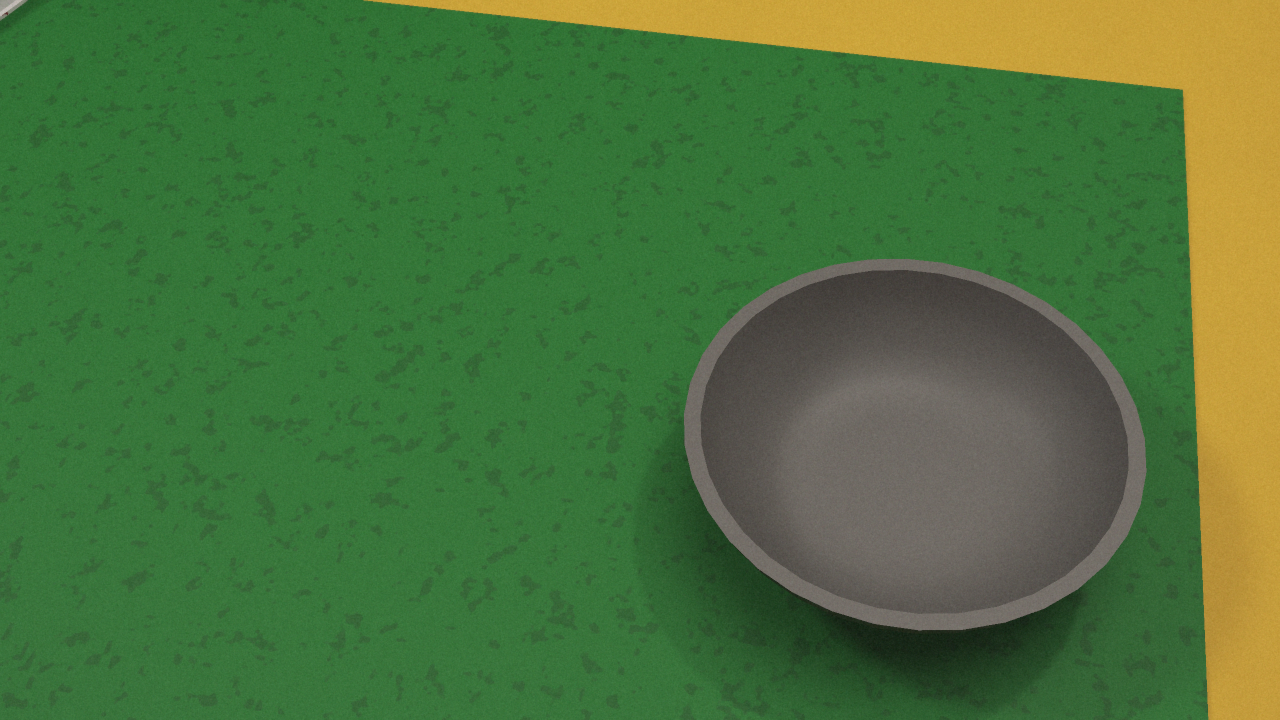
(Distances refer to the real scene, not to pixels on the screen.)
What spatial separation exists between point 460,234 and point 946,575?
0.433 feet

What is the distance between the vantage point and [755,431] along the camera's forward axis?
0.276 metres

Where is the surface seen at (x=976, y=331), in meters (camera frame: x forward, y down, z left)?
(0.283, -0.006, -0.066)

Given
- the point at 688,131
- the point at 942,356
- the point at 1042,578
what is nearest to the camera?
the point at 1042,578

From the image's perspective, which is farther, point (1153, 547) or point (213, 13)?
point (213, 13)

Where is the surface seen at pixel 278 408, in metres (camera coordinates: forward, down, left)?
(0.293, 0.010, 0.073)

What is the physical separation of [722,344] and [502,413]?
0.049 meters

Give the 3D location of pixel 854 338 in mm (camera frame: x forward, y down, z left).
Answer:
(287, -4, -43)

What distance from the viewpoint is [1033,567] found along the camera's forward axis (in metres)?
0.254

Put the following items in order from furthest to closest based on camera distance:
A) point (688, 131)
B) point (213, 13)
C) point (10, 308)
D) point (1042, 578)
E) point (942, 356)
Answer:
point (213, 13) > point (688, 131) > point (10, 308) > point (942, 356) > point (1042, 578)

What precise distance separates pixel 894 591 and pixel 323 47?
20.4 cm

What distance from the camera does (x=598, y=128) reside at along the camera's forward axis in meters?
0.343

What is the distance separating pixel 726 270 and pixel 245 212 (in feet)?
0.362

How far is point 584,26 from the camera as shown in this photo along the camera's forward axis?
1.203 feet

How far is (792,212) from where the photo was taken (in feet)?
1.061

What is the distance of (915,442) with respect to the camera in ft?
0.913

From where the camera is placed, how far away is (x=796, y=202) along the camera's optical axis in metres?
0.325

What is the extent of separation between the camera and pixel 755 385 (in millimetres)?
278

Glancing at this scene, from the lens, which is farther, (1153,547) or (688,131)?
(688,131)

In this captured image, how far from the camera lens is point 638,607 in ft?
0.860

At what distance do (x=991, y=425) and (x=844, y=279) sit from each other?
4.0cm

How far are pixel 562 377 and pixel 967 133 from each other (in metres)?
0.116

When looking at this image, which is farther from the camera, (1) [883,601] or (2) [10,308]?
(2) [10,308]
